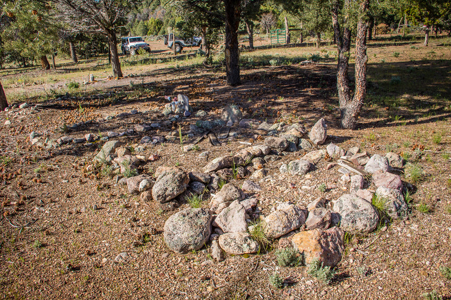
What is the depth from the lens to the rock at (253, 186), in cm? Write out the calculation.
Opposite edges: (242, 185), (262, 190)
True span parallel to the image plane ~ 32.5 cm
Span in the image = sqrt((262 - 242)**2 + (190 - 185)**2) = 21 px
Focal length ~ 280 px
Distance from the camera = focal length * true span / span in the image = 280 * 32.5 / 21 = 433.3 cm
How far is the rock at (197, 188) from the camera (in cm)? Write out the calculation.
Opposite edges: (189, 186), (205, 186)
True span parallel to the image plane ~ 25.8 cm
Span in the image = 205 - 189 = 16 px
Distance from the camera = focal length * true span / span in the image = 280 * 25.8 / 16 = 451.5 cm
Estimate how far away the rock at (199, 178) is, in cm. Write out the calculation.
Opposite edges: (188, 175), (210, 179)
True span parallel to the image plane ~ 36.1 cm
Span in the image = sqrt((210 - 188)**2 + (179 - 175)**2) = 22 px
Distance from the camera = focal length * true span / span in the image = 280 * 36.1 / 22 = 459.5 cm
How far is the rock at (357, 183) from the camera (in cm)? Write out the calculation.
Opposite edges: (354, 174), (354, 192)
True span parallel to the image plane ~ 25.7 cm
Span in the image = 192 - 174 = 18 px
Distance from the camera = focal length * true span / span in the image = 280 * 25.7 / 18 = 399.8 cm
